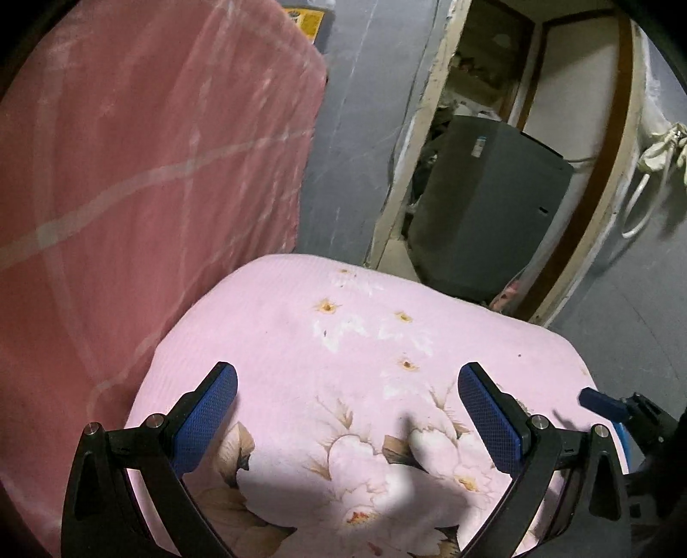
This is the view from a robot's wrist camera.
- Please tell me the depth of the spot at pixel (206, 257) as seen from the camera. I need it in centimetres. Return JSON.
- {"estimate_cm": 20.8}
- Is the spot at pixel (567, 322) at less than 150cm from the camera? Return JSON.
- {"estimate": true}
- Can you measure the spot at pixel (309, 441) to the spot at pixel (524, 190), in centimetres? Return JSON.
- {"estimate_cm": 117.6}
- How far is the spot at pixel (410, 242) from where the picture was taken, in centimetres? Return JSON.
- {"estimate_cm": 145.9}
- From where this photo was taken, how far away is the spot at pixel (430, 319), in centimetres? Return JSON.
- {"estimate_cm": 23.2}
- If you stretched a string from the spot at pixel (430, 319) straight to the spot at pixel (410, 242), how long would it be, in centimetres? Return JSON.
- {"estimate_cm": 129.6}
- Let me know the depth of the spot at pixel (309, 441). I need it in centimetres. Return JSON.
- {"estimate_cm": 11.5}
